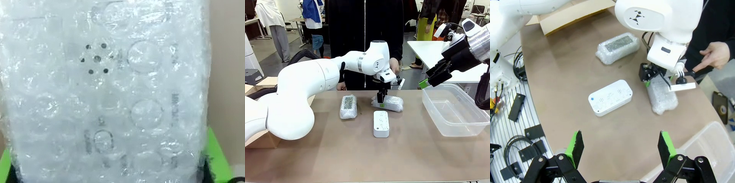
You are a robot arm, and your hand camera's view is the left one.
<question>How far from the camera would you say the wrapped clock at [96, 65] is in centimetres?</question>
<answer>10.5</answer>
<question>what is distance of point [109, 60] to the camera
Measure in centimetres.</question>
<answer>10.5</answer>
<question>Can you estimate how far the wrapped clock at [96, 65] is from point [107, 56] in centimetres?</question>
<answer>0.5</answer>
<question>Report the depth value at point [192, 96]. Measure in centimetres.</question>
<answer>11.1</answer>
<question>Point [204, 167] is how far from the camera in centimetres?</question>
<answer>12.6</answer>
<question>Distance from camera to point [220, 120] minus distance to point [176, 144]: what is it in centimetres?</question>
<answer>6.0</answer>
